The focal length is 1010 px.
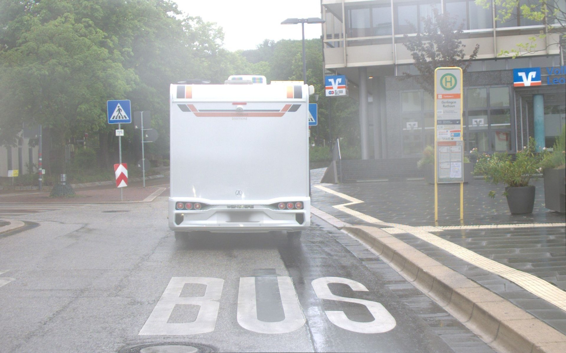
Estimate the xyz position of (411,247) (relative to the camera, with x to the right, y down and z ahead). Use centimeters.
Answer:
(188, 107, 1458)

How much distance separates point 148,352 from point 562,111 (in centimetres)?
4933

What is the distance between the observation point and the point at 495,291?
32.3 feet

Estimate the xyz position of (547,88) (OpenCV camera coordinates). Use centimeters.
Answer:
(1211, -383, 4590)

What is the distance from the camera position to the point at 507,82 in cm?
4596

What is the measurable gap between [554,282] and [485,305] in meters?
1.41

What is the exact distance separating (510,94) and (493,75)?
45.4 inches

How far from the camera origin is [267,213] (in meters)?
15.6

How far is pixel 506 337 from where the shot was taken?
320 inches

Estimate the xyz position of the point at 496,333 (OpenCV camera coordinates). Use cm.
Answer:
(180, 133, 843)

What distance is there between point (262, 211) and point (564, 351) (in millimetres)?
8917

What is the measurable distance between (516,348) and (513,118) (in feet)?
129

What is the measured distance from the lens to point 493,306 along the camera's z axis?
29.8ft

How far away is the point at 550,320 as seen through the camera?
8185 millimetres

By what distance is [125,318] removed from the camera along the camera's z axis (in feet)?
31.3

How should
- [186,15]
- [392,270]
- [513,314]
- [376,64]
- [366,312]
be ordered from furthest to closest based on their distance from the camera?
[186,15] > [376,64] > [392,270] > [366,312] > [513,314]

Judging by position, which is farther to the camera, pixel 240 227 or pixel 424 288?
pixel 240 227

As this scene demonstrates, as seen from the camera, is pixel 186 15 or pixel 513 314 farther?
pixel 186 15

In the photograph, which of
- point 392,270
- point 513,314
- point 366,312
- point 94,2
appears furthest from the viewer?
point 94,2

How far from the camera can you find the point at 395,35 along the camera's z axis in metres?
51.1

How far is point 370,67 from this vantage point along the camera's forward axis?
2081 inches

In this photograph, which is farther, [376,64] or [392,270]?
[376,64]

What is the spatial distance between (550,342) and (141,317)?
159 inches
